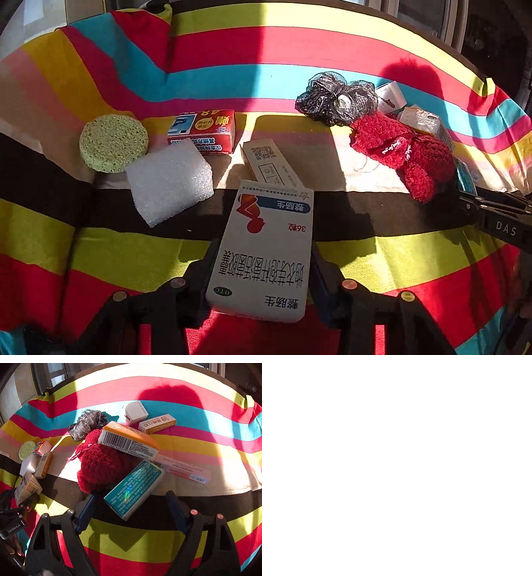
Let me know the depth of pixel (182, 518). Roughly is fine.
3 in.

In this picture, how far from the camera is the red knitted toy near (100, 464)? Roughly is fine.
4 in.

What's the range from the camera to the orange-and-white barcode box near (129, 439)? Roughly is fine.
4 in.

